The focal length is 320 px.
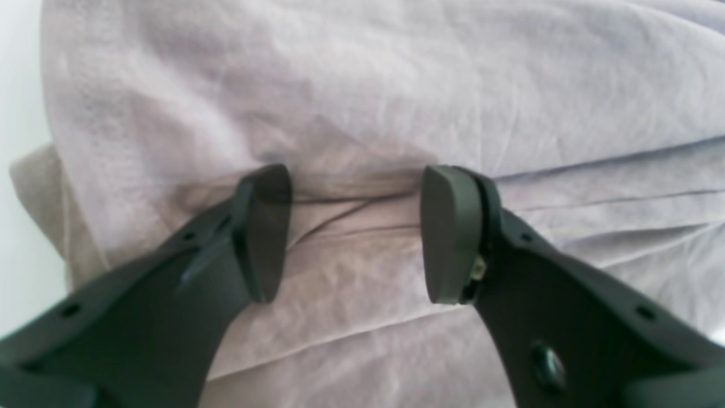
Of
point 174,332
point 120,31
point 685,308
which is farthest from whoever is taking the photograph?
point 685,308

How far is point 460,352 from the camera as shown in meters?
0.12

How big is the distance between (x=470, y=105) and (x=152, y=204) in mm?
111

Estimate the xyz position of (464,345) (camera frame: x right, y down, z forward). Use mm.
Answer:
(40, 56, 125)

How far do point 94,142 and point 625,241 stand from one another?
0.20 meters

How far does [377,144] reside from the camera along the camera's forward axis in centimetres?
10.8

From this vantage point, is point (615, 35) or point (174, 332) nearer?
point (174, 332)

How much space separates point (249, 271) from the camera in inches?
3.44

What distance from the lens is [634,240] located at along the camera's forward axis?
13.2 cm

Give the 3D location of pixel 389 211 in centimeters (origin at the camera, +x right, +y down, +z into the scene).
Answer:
(1.0, 0.3, 11.7)

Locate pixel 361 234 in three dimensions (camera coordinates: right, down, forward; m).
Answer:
(0.000, 0.011, 0.118)

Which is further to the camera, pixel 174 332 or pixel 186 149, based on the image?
pixel 186 149

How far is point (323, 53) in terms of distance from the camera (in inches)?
4.24

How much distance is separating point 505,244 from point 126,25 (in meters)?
0.12

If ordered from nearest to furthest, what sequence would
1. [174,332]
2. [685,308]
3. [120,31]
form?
[174,332] < [120,31] < [685,308]

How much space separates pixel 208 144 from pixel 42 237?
8.2 cm

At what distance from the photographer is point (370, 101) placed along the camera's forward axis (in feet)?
0.34

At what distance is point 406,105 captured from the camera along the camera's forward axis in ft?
0.35

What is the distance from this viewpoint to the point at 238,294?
0.09m

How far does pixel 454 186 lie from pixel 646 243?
0.350ft

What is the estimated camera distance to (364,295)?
0.11 meters

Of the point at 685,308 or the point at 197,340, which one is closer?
the point at 197,340

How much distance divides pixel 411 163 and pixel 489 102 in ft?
0.11
